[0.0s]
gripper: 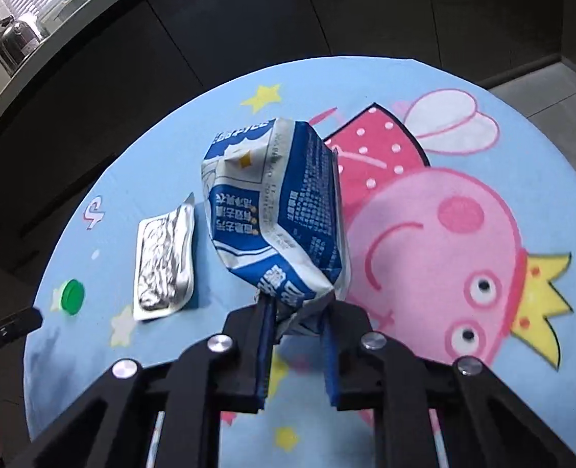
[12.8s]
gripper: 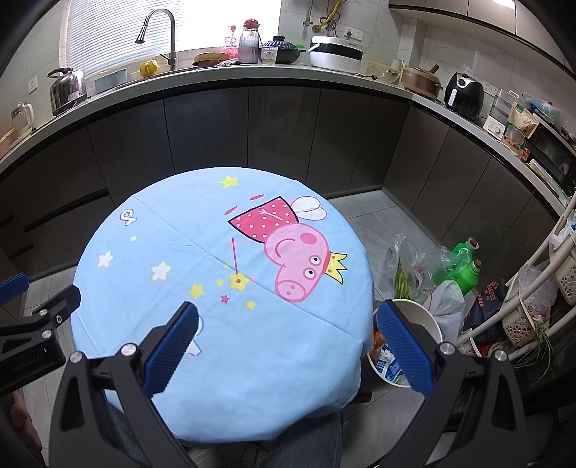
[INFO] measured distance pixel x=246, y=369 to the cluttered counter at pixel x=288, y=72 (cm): 97
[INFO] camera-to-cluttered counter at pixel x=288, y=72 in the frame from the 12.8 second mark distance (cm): 72
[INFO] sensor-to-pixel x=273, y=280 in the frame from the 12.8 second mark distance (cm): 33
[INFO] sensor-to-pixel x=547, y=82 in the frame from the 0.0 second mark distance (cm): 79
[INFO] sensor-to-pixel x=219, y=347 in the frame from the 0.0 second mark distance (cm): 8
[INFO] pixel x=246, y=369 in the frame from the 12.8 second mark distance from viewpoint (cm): 23
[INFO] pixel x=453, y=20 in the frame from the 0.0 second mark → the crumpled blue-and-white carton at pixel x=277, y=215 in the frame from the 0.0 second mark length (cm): 95
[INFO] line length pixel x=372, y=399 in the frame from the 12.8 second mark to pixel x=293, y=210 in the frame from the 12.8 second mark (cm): 78
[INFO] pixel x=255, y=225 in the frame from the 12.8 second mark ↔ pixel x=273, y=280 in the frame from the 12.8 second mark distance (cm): 12
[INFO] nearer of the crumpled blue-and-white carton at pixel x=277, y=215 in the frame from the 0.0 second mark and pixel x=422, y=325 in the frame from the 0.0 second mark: crumpled blue-and-white carton at pixel x=277, y=215 in the frame from the 0.0 second mark
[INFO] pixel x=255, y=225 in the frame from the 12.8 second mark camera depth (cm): 40
